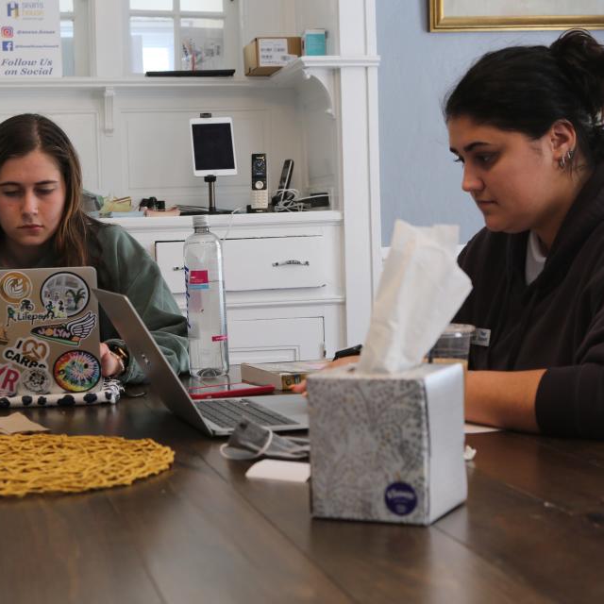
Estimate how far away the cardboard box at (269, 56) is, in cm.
366.8
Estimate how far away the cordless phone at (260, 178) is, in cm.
364.5
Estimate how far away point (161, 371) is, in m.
1.280
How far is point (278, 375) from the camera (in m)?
1.616
